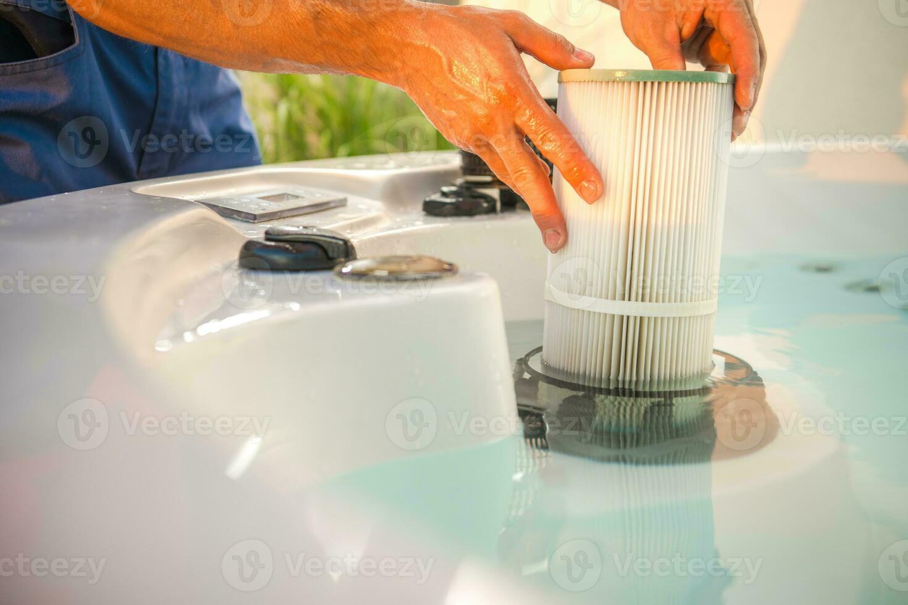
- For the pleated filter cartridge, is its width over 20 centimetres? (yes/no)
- No
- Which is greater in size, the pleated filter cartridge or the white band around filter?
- The pleated filter cartridge is larger.
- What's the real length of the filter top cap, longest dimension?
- Roughly 12.9 centimetres at its longest.
